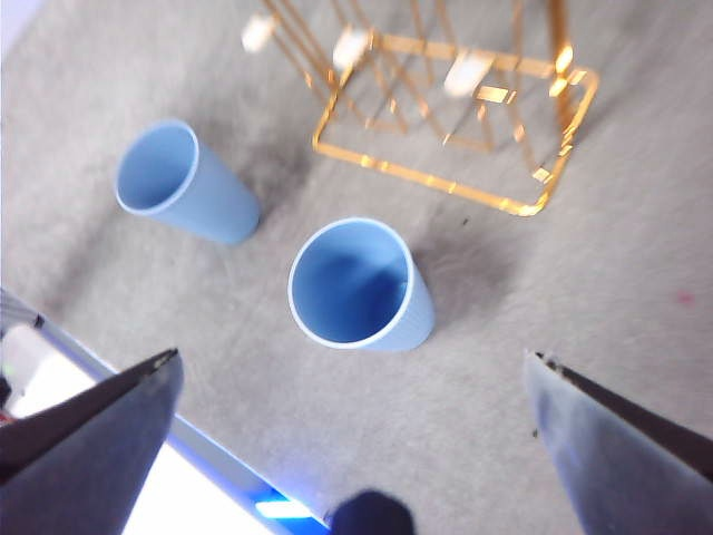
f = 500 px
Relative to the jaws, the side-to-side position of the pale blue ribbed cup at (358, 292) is 0.5 centimeters to the left.
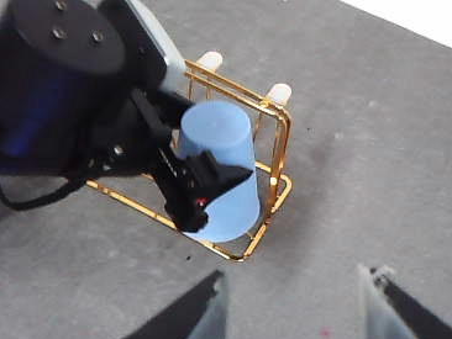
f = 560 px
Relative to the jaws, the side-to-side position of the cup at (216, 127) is 6.1 centimeters to the left.
